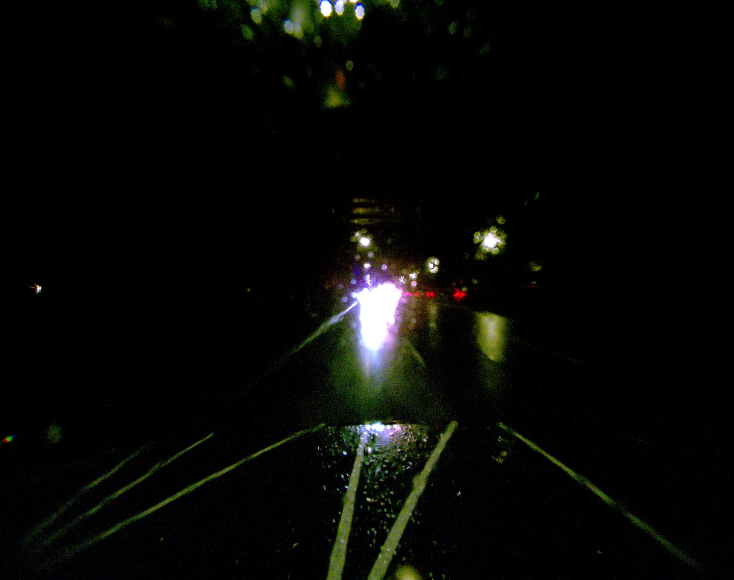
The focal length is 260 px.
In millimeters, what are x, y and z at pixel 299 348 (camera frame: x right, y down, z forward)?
(-1874, 1502, 7006)

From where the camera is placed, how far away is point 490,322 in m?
12.1

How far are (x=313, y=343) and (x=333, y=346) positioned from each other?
3.28ft

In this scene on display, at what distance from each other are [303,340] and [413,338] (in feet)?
12.0

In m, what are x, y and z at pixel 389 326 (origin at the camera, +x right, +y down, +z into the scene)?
(0.99, 1.56, 12.04)

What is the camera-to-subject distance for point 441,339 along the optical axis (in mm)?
8503

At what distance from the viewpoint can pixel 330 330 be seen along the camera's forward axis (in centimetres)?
1134

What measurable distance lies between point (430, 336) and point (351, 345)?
9.88 feet

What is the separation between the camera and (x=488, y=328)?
1033cm

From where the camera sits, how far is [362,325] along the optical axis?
12.1 meters

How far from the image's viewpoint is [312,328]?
10092 mm

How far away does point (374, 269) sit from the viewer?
57.7 metres

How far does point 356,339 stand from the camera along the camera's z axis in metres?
8.75

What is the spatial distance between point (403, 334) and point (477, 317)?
6465mm

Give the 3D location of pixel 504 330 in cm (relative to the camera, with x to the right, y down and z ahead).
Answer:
(521, 142, 990)

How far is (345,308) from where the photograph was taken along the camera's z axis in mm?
21703
